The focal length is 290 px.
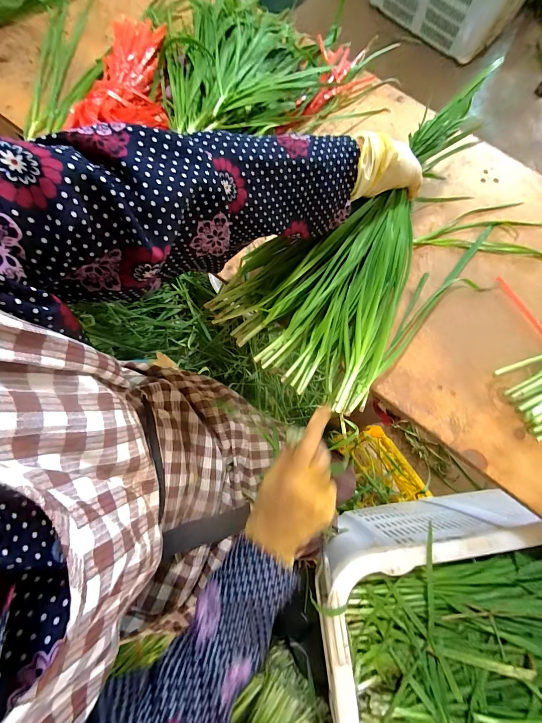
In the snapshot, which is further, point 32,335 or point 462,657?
point 462,657

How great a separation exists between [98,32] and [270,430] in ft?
2.460

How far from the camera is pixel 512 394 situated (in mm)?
381

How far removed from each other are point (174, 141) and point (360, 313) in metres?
0.257

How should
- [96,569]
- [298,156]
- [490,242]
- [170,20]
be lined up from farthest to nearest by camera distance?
[170,20] → [490,242] → [298,156] → [96,569]

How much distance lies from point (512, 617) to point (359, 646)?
0.698 feet

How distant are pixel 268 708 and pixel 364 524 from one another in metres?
0.484

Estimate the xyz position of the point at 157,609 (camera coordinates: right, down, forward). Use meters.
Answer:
(-0.134, 0.291, 0.342)

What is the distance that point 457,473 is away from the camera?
95.0 centimetres

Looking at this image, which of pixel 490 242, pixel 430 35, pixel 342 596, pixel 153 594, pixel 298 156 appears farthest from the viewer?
pixel 430 35

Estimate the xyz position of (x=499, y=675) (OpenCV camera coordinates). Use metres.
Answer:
(0.295, 0.405, 0.376)

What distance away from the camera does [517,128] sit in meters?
1.343

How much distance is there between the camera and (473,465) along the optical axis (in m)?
0.369

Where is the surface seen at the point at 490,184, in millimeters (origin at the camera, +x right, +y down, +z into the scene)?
(352, -284, 467)

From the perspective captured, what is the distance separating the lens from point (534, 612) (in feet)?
1.256

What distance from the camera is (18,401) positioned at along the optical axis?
0.511 ft

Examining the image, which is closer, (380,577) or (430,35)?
(380,577)

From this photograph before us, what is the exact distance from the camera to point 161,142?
0.193m

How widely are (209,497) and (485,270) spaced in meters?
0.508

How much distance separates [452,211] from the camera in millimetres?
450

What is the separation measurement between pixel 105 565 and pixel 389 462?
0.765 metres

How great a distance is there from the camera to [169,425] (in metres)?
0.377

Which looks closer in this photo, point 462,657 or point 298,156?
point 298,156
